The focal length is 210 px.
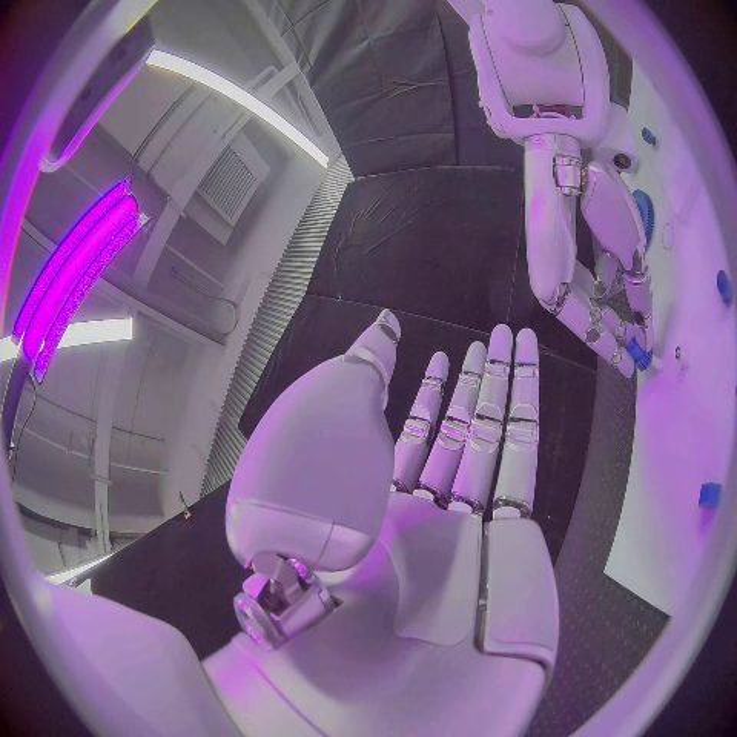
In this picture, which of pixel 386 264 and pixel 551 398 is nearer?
pixel 551 398

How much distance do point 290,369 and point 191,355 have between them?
1.141 meters

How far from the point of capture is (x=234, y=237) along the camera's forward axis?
4.989 ft

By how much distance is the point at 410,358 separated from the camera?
0.767 metres

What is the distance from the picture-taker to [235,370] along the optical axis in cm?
150.7

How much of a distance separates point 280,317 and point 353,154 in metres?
1.048

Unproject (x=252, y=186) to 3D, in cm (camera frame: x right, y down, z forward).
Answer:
(-117.1, -144.4, 154.8)

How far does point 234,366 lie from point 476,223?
1.888m

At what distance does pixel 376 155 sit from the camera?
3.577 feet

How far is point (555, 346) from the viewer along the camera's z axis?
539mm

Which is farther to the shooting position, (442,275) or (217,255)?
(217,255)

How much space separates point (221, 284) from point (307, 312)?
1.088 m

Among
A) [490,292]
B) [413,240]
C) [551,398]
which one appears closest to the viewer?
[551,398]

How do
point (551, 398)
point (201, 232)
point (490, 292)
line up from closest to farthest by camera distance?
point (551, 398)
point (490, 292)
point (201, 232)

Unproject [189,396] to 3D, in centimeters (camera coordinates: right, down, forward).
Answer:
(-151.0, 17.7, 133.3)

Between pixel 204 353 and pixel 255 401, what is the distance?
33.39 inches

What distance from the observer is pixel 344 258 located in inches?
43.53

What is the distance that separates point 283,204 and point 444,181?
1590 millimetres

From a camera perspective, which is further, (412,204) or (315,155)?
(315,155)

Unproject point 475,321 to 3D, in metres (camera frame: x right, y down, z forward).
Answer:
(0.371, -0.140, 0.688)

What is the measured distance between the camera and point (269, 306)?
1482 millimetres

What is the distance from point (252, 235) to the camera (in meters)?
1.609

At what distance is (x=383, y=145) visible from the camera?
1003 mm
